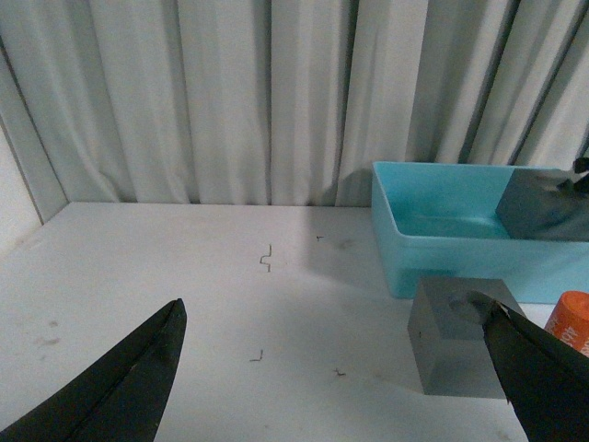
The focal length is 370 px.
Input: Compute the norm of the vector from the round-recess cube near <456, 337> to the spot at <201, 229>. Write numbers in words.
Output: forty-three centimetres
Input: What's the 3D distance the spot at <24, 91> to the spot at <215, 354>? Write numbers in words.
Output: fifty-one centimetres
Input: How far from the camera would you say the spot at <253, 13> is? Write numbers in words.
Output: fifty-one centimetres
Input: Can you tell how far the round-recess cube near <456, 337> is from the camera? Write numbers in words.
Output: thirty-two centimetres
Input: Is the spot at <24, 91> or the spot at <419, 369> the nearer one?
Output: the spot at <419, 369>
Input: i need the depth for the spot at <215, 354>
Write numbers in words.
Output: forty centimetres
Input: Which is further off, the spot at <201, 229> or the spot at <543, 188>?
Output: the spot at <201, 229>
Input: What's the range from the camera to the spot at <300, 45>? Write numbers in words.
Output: fifty-two centimetres
